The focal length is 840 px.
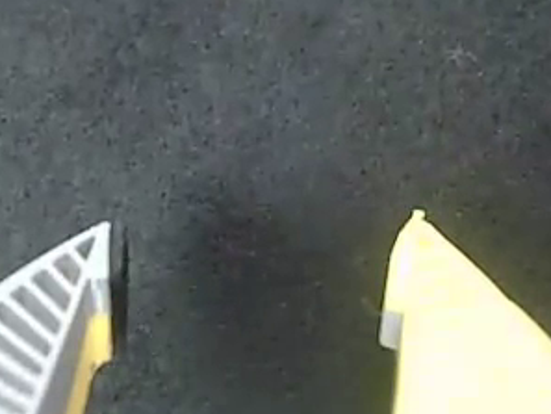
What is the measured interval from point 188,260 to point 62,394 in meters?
0.05

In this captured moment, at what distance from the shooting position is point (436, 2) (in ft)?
0.45

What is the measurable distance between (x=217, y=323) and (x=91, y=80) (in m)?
0.05

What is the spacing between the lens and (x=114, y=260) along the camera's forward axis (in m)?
0.12

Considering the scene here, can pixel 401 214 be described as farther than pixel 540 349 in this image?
Yes

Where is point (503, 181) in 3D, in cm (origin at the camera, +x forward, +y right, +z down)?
(14.2, 3.7, -0.4)

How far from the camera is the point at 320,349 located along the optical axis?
0.471ft

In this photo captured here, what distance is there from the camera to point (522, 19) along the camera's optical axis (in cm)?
13.8

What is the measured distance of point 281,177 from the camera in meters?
0.14

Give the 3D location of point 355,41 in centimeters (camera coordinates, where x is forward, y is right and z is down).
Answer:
(13.6, 1.3, -2.7)

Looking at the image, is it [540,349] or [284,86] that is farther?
[284,86]

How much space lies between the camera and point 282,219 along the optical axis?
0.14 meters

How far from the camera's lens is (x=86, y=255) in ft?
0.39

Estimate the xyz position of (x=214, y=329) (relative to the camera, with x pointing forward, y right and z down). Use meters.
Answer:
(0.142, -0.010, 0.020)

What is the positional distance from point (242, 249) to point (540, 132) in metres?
0.05

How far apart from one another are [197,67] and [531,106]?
0.05 metres

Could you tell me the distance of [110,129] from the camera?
136mm

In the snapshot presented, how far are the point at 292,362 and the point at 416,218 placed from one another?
34 mm

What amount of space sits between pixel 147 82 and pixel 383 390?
6.4 cm

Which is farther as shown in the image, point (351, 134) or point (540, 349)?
point (351, 134)

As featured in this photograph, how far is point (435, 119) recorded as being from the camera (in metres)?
0.14
